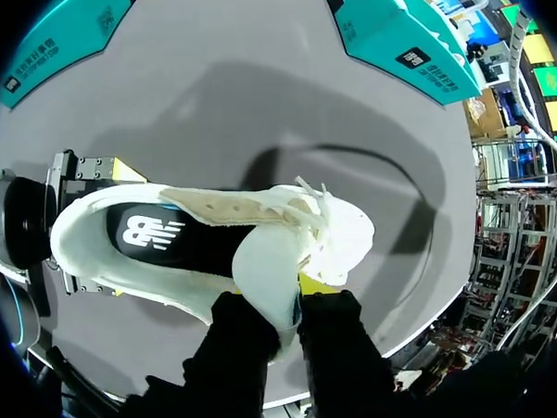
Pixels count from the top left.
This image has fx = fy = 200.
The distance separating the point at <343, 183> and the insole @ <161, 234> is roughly 8.5 in.
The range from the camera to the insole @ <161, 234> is 5.8 in.
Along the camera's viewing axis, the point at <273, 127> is 8.4 in out.
